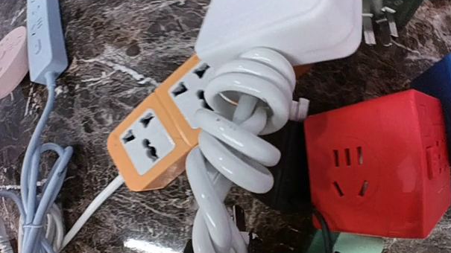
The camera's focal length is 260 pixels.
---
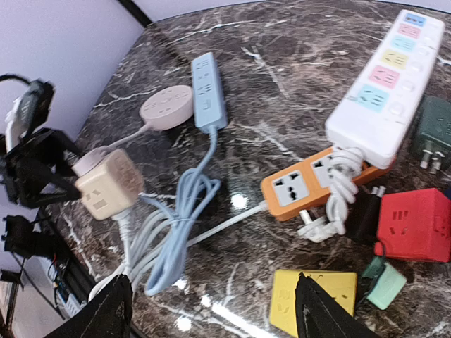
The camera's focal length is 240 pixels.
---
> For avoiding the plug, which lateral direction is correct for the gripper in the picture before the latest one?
right
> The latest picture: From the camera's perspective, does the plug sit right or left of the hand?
left
